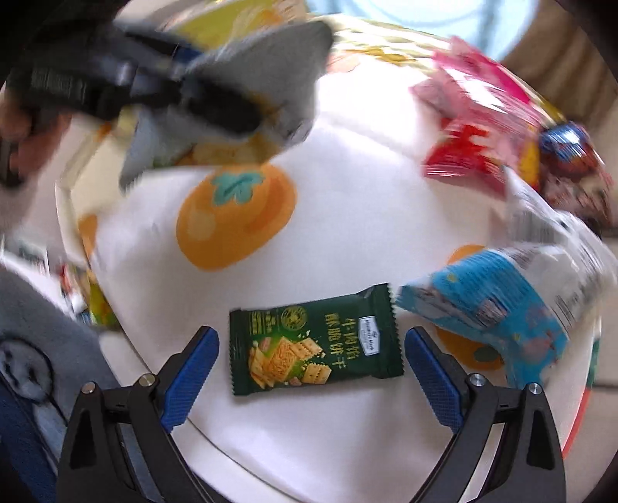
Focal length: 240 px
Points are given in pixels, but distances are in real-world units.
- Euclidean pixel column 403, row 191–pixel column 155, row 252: 201 mm
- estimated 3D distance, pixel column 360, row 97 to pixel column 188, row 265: 225 mm
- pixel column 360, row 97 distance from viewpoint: 195 mm
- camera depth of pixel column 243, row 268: 151 mm
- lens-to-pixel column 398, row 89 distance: 194 mm
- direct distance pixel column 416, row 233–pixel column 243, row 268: 117 mm
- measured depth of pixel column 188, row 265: 158 mm
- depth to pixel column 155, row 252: 165 mm
